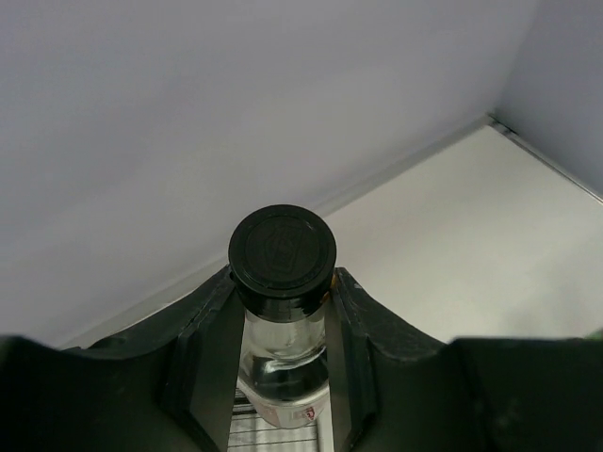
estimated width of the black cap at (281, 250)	1.1 in.
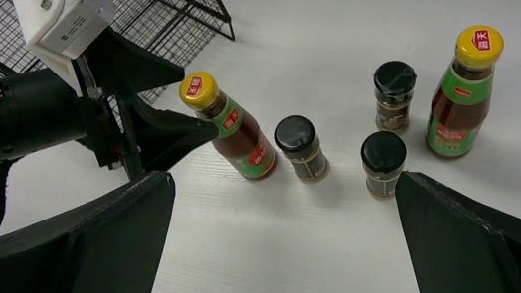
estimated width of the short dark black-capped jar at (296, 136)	1.5 in.
